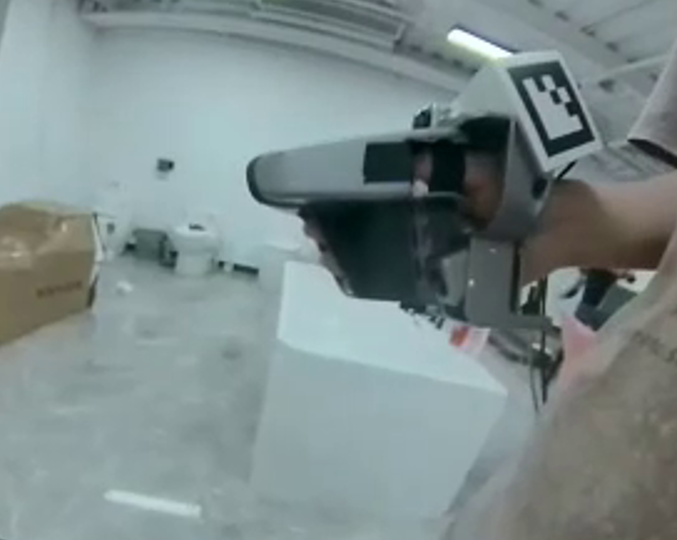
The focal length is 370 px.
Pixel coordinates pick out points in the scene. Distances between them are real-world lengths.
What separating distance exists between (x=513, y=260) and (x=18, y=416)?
1.712m

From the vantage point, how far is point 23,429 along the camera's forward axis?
41.85 inches

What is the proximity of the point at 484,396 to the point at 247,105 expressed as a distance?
3.927 metres

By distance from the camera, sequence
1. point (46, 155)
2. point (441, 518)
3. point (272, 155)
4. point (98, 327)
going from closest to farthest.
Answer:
point (272, 155) < point (441, 518) < point (98, 327) < point (46, 155)

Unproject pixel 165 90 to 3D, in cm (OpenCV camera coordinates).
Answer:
(-181.1, -203.3, 394.1)

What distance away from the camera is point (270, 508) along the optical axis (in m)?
1.055

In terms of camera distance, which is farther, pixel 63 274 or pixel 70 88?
pixel 70 88

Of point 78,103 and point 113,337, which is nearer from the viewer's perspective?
point 113,337

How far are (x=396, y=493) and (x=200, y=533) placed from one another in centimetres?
67.3

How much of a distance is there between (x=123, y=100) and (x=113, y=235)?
153.2 cm

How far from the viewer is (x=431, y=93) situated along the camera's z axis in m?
4.145

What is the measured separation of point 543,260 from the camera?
0.732ft

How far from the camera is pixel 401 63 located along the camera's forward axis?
3802 millimetres

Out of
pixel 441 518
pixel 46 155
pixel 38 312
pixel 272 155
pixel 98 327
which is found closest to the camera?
pixel 272 155

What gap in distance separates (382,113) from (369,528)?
4.015 m

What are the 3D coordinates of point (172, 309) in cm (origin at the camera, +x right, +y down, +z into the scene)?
(-122.4, 25.1, 266.3)

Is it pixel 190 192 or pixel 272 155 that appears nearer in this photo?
pixel 272 155

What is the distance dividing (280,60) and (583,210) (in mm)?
4411

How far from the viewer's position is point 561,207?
21.7 centimetres

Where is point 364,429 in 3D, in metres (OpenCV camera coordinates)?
(0.084, 0.474, 1.060)

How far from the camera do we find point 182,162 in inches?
160.74

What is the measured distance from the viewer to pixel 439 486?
3.694ft

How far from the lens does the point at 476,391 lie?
1.044 m
